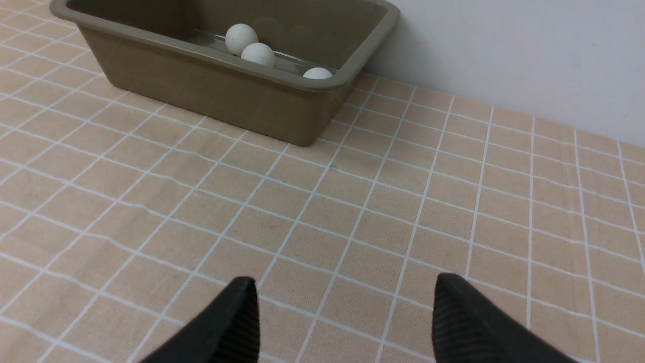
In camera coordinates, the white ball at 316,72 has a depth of 0.48 m.
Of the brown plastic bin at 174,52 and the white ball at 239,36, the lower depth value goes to the brown plastic bin.
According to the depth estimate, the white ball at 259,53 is 0.52 m from the camera.
